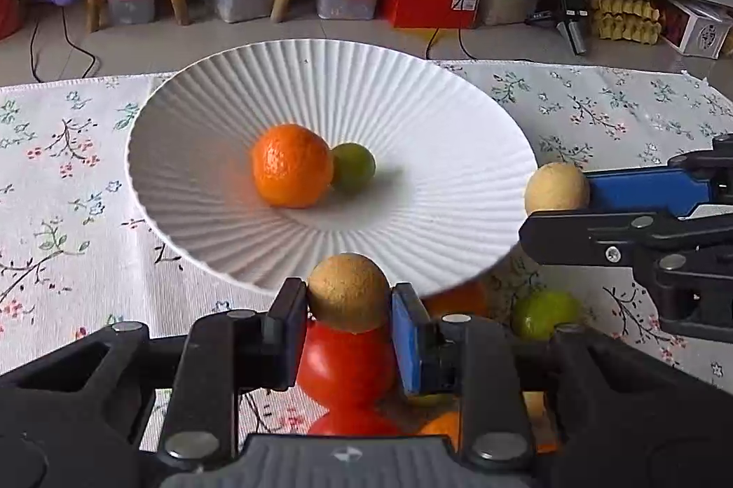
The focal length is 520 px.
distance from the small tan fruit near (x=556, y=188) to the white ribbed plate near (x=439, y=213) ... 9.3 cm.
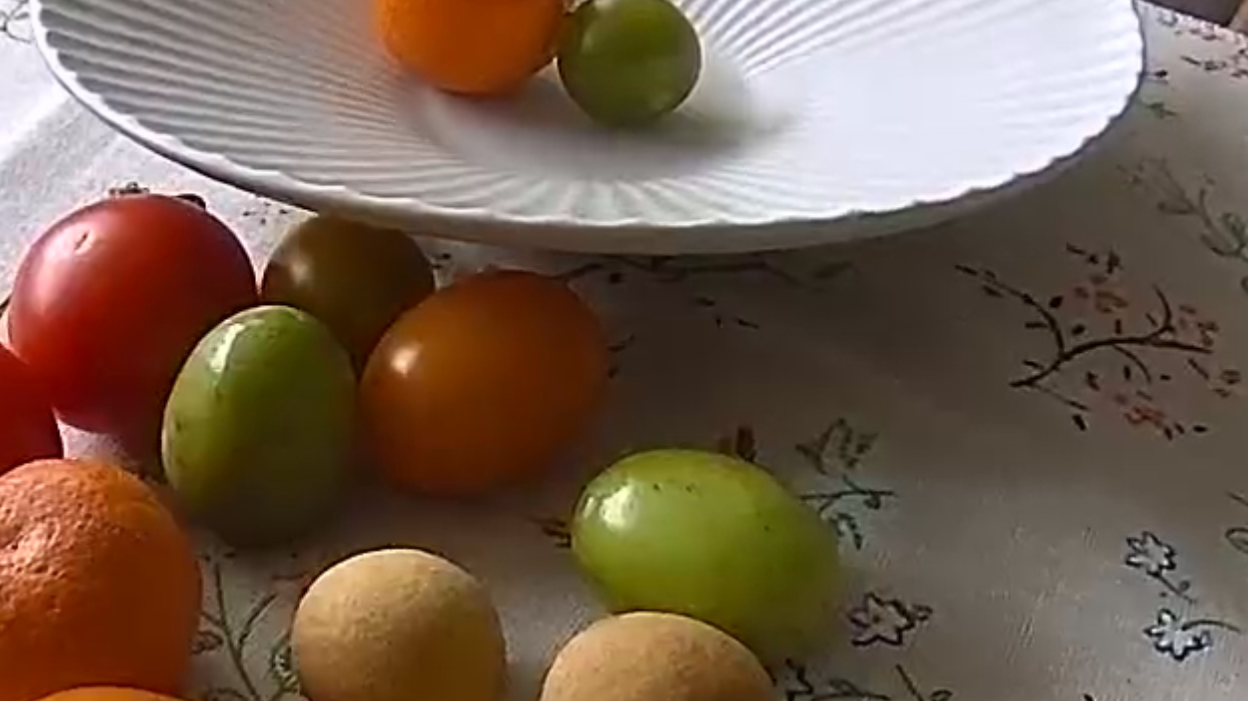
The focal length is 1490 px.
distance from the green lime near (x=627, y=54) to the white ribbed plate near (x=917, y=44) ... 5.9 cm.
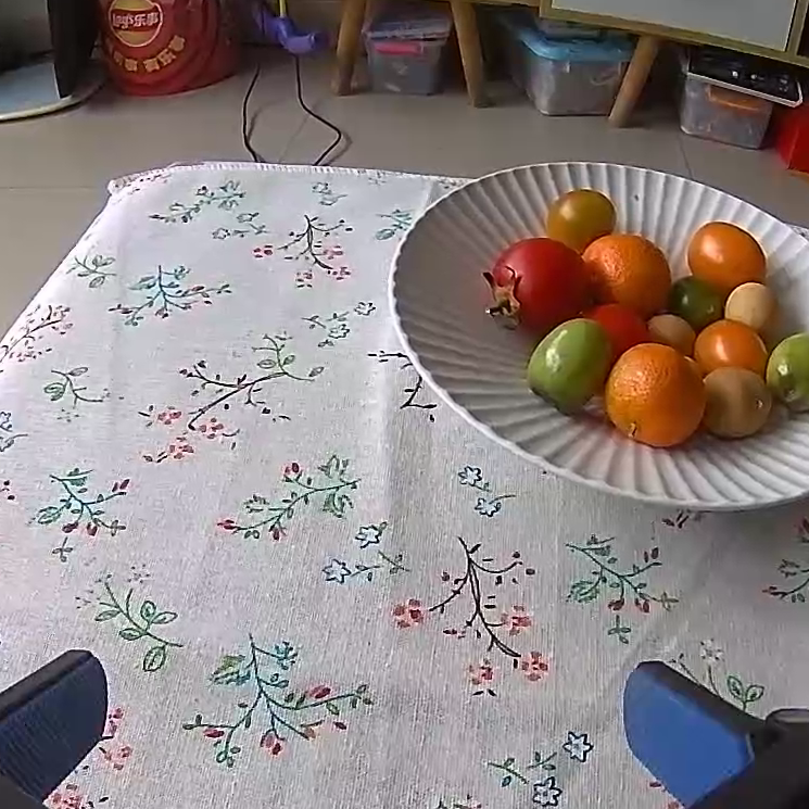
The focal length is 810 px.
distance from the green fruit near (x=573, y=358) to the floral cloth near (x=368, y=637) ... 11.5 cm.
